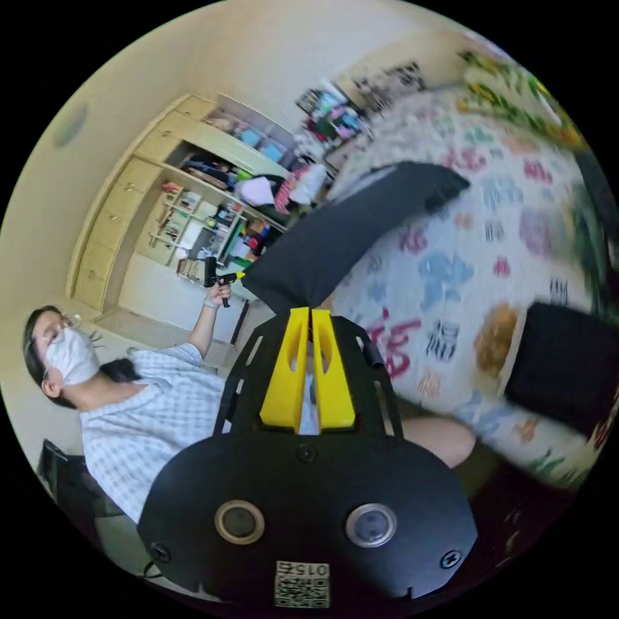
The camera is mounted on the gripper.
### For this image, determine the depth of the spot at (187, 230). [m] A rough figure will do. Tell me briefly.
Maybe 2.0 m.

### Estimate the distance between the camera and the spot at (292, 207). [m] A rough figure will do. Tell me briefly.
Maybe 1.4 m.

### Depth reading at the spot at (403, 263) (m)? A rough figure will do. Tell me briefly.
Its depth is about 0.4 m.

### Please tell me the depth of the spot at (209, 224) as seen from the camera. [m] A rough figure will do. Tell me briefly.
The camera is 2.1 m from the spot at (209, 224).

### Depth to the spot at (205, 253), please. [m] A rough figure will do. Tell me briefly.
That's 2.1 m.

### Is the spot at (437, 233) in excess of 0.6 m from the lens? (Y/N)
N

